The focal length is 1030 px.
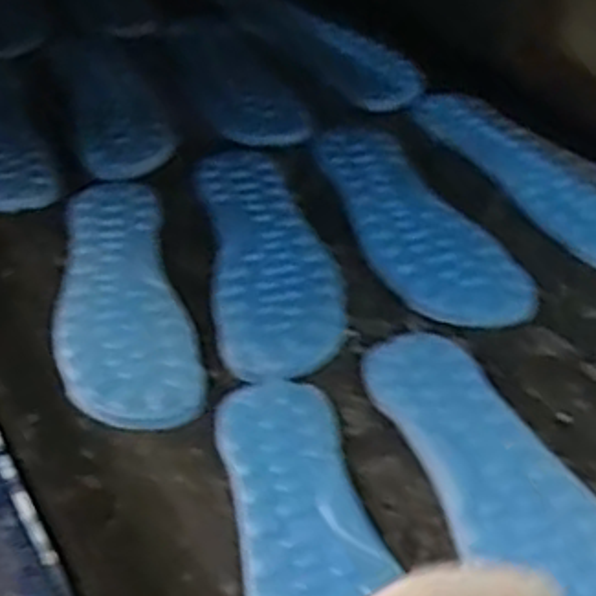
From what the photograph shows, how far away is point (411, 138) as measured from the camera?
2.643 ft

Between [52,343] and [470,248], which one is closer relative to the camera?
[52,343]

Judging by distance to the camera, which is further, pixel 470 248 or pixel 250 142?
pixel 250 142

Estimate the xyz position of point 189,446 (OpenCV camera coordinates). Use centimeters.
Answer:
(-6.0, 8.2, 56.4)

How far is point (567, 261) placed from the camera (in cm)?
70.9

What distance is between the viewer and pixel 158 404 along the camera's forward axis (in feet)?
1.905

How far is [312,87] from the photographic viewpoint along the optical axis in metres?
0.891

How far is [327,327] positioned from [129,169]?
0.241 metres

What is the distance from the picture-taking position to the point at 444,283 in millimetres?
667

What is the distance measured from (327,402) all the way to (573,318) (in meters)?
0.175

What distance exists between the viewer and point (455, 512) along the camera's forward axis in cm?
50.9

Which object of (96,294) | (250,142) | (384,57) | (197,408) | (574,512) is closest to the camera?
(574,512)

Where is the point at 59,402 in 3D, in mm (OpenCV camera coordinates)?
(-139, 61, 596)

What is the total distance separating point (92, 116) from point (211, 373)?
0.324 meters

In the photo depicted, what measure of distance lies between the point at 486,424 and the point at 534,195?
23.4cm

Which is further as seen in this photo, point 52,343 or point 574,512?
point 52,343

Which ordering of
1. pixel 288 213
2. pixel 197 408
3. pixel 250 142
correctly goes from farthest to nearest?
pixel 250 142, pixel 288 213, pixel 197 408

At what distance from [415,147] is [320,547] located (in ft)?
1.261

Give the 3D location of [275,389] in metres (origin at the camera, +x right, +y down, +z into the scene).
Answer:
(-0.013, 0.053, 0.589)

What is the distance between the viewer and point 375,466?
1.797 feet

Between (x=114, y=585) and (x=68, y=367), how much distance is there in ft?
0.510

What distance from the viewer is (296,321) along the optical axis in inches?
25.16

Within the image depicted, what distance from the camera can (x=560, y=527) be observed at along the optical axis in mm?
497
